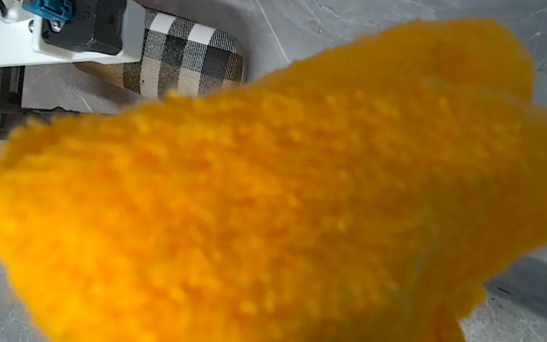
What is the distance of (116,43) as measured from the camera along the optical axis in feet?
0.729

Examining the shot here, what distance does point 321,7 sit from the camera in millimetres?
297

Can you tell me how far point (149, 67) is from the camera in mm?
269

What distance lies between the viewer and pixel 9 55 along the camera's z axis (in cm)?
23.3

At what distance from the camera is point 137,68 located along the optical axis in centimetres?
27.2

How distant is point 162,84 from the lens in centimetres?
27.2

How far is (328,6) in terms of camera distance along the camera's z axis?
295 mm

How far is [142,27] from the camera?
9.42 inches
